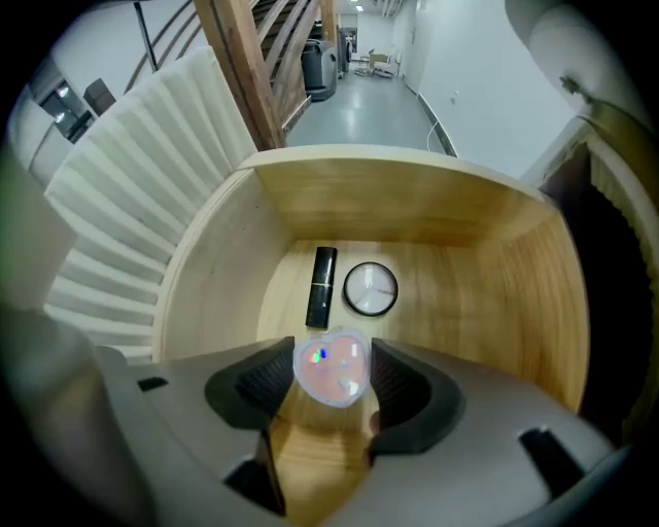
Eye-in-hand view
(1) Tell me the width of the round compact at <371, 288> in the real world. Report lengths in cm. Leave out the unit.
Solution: 5.1
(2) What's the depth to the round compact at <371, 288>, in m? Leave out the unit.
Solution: 0.145
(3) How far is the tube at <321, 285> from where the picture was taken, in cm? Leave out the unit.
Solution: 14.6
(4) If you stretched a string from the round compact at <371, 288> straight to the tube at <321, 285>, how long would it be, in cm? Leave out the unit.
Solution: 4.7
